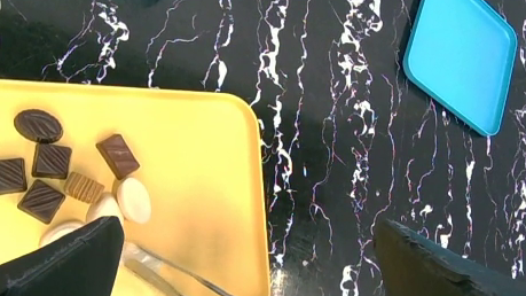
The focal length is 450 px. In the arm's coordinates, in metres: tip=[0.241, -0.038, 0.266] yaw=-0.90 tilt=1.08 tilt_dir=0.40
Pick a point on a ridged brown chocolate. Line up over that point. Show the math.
Ridged brown chocolate: pixel (39, 126)
Going straight down, the gripper lands at: (109, 233)
Offset right in the image ≈ -0.060 m
Offset up in the image ≈ 0.081 m
Image right, in the arm's axes = (cos(yaw), sin(yaw)) = (cos(-0.90), sin(-0.90)) = (0.622, -0.783)
Image up, in the arm's axes = (-sin(yaw), cos(yaw)) = (0.783, 0.622)
Move = offset right × image right + offset up × image up = -0.060 × (0.622, -0.783) + 0.081 × (0.783, 0.622) = (0.026, 0.097) m
New position = tip + move = (0.241, -0.038) + (0.026, 0.097) = (0.267, 0.059) m
Length of the move = √(0.026² + 0.097²) = 0.100 m
Already lined up (within 0.02 m)? 0.100 ≥ 0.02, so no
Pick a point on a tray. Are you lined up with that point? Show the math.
Tray: pixel (195, 140)
Going straight down, the gripper lands at: (109, 233)
Offset right in the image ≈ 0.073 m
Offset up in the image ≈ 0.087 m
Image right, in the arm's axes = (cos(yaw), sin(yaw)) = (cos(-0.90), sin(-0.90)) = (0.622, -0.783)
Image up, in the arm's axes = (-sin(yaw), cos(yaw)) = (0.783, 0.622)
Move = offset right × image right + offset up × image up = 0.073 × (0.622, -0.783) + 0.087 × (0.783, 0.622) = (0.114, -0.003) m
New position = tip + move = (0.241, -0.038) + (0.114, -0.003) = (0.355, -0.041) m
Length of the move = √(0.114² + (-0.003)²) = 0.114 m
Lined up (within 0.02 m)? 0.114 ≥ 0.02, so no
